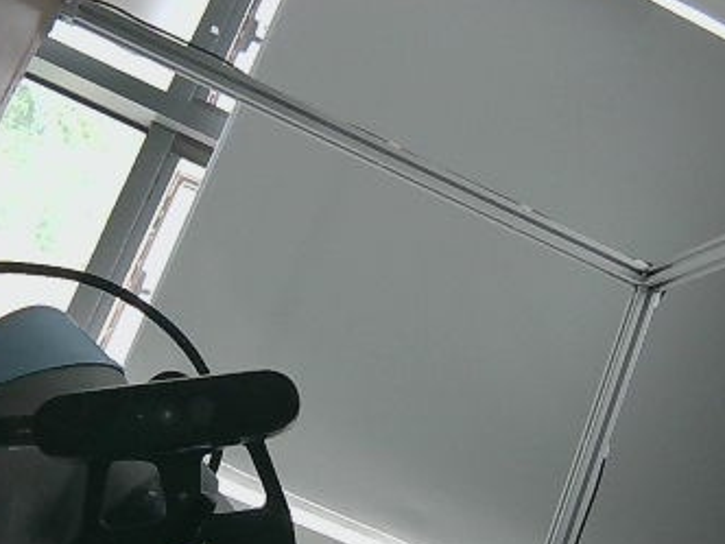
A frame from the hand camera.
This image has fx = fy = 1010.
Is the spot at pixel (643,121) more in the foreground than the spot at pixel (27,14)?
[A] Yes [B] No
[B] No
Give the depth of the spot at pixel (153,178) relative to the camera.
[A] 17.3m [B] 5.1m [C] 9.4m [D] 2.7m
[D] 2.7m
What depth does the camera see the spot at pixel (660,46) at?
[A] 5.7m [B] 2.8m [C] 8.2m [D] 4.0m
[B] 2.8m
Tell me how far into the scene the spot at pixel (173,228) sits, measured from the camera.
[A] 2.7m [B] 1.4m
[A] 2.7m
is the spot at pixel (282,184) further away than 2m from cam
[A] No [B] Yes
[B] Yes
Tell me how far it is between the spot at pixel (282,184) and the spot at pixel (153,178).
[A] 0.8m [B] 0.2m [C] 1.7m [D] 0.4m
[D] 0.4m
